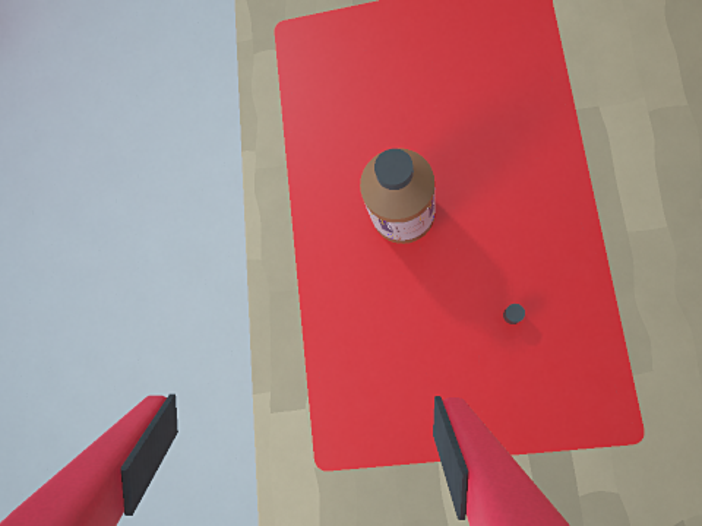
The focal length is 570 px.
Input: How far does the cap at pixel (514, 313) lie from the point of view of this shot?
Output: I'd say 51.7 centimeters.
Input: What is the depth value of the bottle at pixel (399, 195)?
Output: Maybe 46.2 centimeters.
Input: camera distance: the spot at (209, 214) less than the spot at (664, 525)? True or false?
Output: false
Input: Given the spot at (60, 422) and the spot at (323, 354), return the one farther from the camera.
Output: It's the spot at (60, 422).
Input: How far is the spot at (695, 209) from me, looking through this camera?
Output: I'd say 53.4 centimeters.
